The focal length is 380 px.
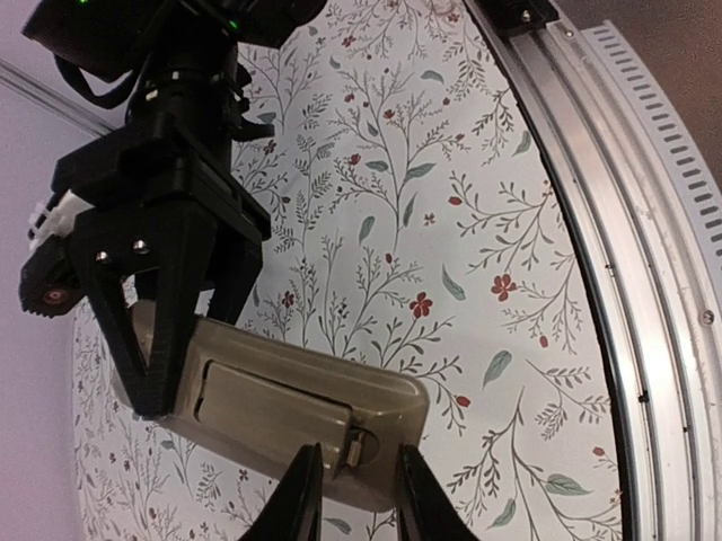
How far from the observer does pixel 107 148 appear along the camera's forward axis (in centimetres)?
11.6

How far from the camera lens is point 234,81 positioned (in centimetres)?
17.5

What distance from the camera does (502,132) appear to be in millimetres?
294

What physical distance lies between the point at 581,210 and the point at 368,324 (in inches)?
7.33

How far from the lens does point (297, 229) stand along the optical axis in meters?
0.359

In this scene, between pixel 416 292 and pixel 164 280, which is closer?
pixel 164 280

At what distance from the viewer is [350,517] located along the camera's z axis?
26.0 cm

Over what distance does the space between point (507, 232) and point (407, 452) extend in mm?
222

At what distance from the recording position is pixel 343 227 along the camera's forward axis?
336 millimetres

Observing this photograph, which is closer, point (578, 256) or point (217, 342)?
point (217, 342)

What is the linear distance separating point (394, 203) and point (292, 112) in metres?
0.186

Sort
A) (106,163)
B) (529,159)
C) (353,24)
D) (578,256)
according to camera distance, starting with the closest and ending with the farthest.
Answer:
(106,163) → (578,256) → (529,159) → (353,24)

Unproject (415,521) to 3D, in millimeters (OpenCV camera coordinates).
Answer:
(11, 51, 64)

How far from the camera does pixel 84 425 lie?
17.79 inches

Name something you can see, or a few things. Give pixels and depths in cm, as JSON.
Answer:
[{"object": "small latch", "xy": [357, 445], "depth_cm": 10.8}, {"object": "remote control", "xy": [282, 407], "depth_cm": 11.5}, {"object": "flower-patterned counter", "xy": [450, 225], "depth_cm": 29.4}]

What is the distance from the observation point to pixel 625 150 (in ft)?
0.794

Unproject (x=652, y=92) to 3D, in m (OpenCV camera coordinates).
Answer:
(0.251, -0.146, 0.239)

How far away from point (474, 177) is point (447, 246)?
0.062 meters
